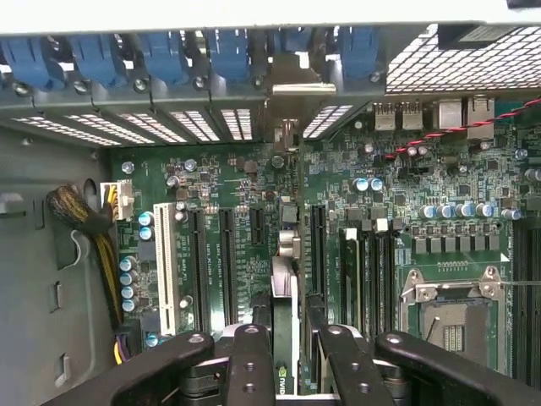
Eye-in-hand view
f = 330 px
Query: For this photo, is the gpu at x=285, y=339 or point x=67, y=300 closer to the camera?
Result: The gpu at x=285, y=339 is nearer the lens.
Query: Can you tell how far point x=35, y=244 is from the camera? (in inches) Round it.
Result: Somewhere near 6 in.
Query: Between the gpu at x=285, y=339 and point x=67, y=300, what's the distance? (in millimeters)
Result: It comes to 123 mm.
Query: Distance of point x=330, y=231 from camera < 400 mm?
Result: Yes
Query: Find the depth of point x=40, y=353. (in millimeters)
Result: It's roughly 154 mm from the lens.
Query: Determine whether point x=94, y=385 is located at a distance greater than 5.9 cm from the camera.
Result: Yes
